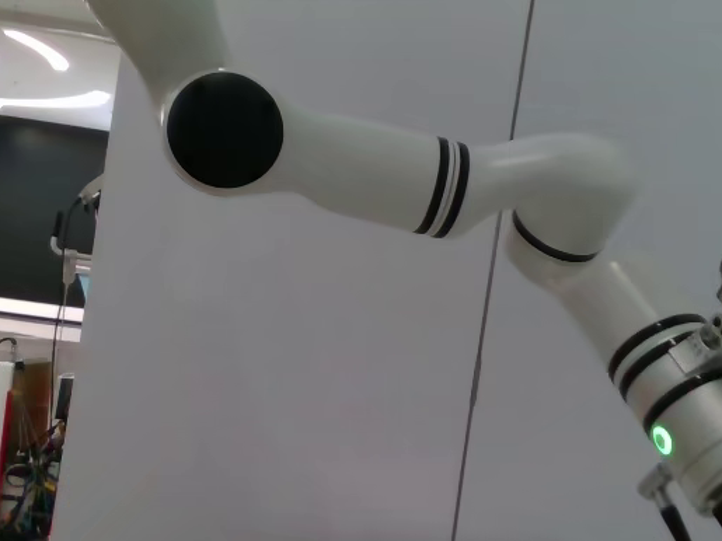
Range to point (218, 421)? Measure in mm. Digits only.
781

If you measured from the camera, would point (66, 512) or point (45, 278) be closer?
point (66, 512)

distance camera point (419, 21)
Measure in mm. Digits only.
762

Please give distance of point (66, 512) from point (131, 266). Measure in mm. Digits only.
233

